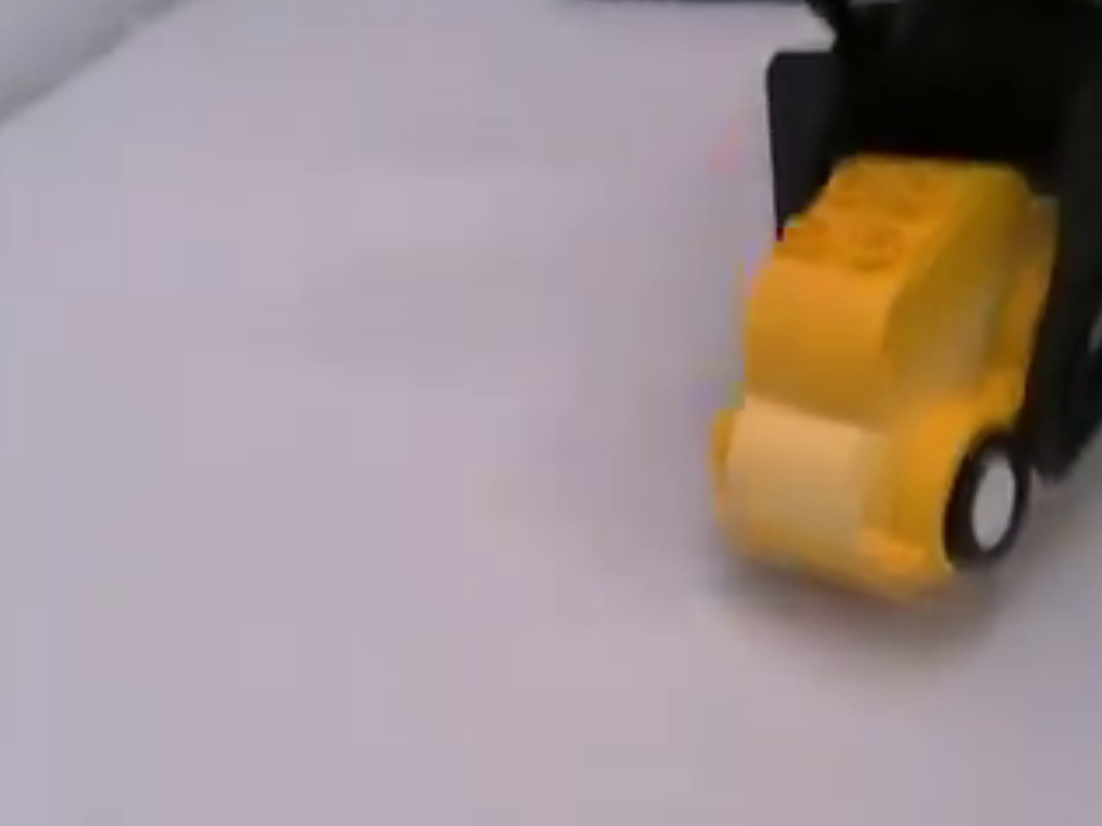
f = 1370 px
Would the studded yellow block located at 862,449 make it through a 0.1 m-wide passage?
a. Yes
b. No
a. Yes

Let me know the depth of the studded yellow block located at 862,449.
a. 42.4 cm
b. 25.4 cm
b. 25.4 cm

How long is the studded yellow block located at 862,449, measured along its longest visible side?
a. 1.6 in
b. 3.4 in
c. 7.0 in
b. 3.4 in

